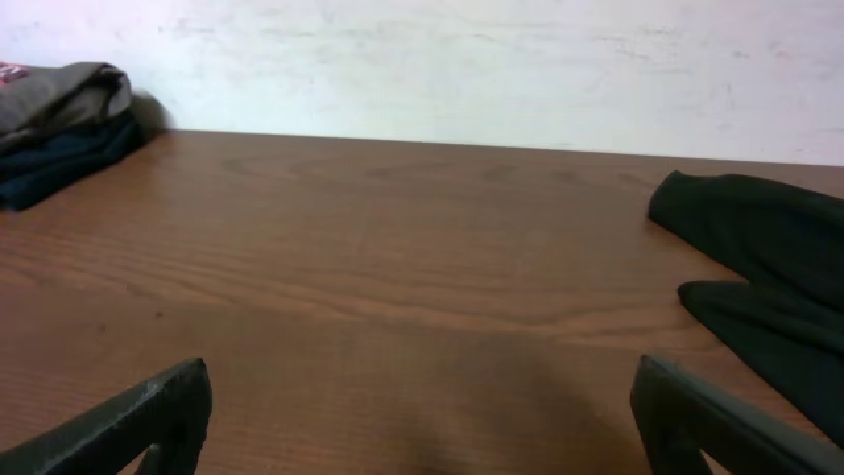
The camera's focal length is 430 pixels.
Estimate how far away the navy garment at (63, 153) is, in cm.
47.5
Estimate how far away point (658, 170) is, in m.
0.53
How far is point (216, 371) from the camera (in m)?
0.28
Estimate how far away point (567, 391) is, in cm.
27.2
